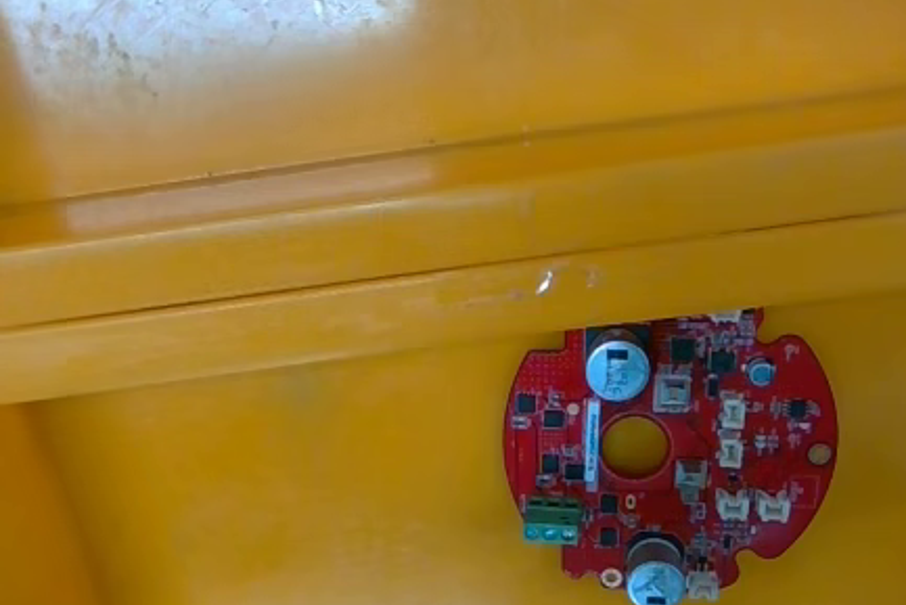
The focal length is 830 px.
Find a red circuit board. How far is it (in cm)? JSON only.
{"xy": [789, 440], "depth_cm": 22.4}
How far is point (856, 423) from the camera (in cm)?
23.8
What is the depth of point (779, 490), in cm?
22.8
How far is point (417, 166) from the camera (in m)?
0.199
